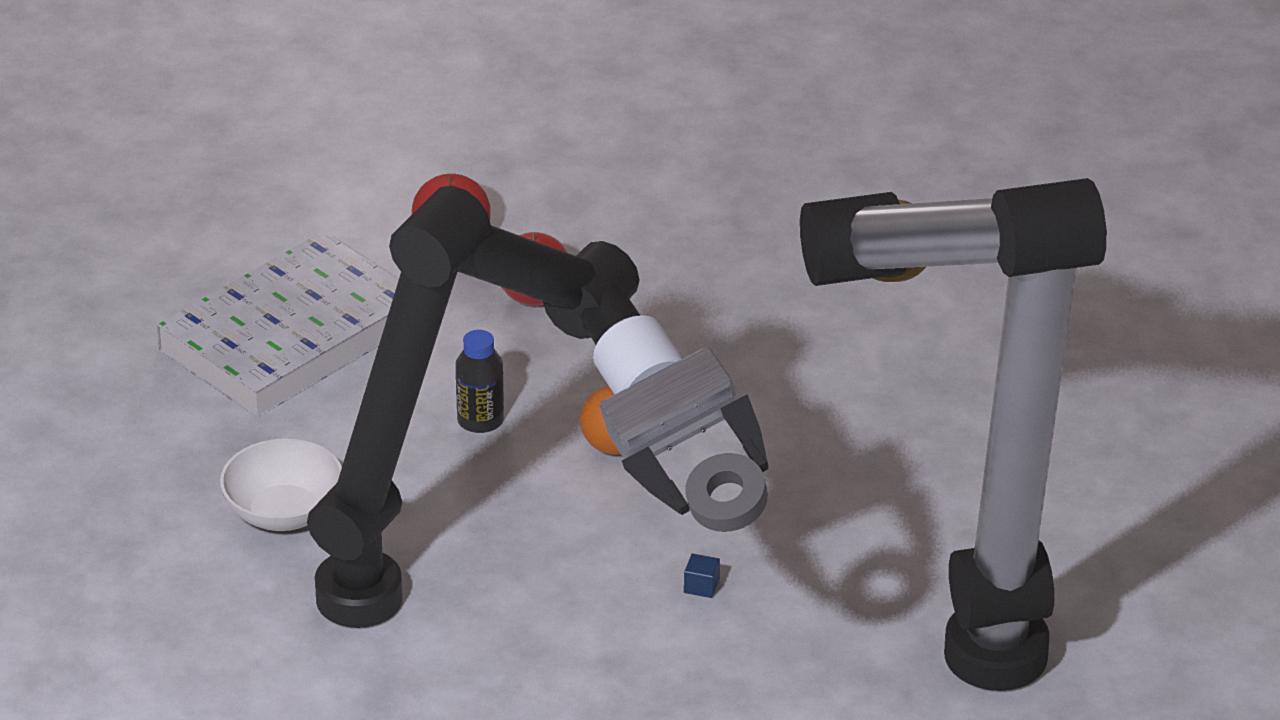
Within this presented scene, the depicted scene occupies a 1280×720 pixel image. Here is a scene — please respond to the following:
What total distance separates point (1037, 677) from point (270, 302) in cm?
90.8

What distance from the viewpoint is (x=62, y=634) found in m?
3.953

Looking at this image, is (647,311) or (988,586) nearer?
(988,586)

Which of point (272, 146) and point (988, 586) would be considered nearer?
point (988, 586)

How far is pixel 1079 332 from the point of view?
14.142 feet

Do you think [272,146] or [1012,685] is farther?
[272,146]

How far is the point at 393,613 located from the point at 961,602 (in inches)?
21.05

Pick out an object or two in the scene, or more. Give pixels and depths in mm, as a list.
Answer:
- bowl (278, 482): 4115 mm
- cube (701, 575): 3979 mm

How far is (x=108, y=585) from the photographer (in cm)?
400.7

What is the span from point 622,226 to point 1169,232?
0.574 m

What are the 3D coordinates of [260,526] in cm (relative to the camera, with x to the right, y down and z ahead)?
(-36.2, 15.9, 404.1)

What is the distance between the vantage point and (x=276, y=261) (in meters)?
4.346

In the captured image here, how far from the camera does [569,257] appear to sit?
3760mm

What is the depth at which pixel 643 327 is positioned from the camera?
12.251 ft

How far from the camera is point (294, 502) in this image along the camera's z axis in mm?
4095

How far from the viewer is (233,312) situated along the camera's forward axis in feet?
14.041

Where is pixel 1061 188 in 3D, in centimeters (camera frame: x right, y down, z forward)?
(35.2, -14.3, 353.6)

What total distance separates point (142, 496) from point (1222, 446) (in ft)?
3.475
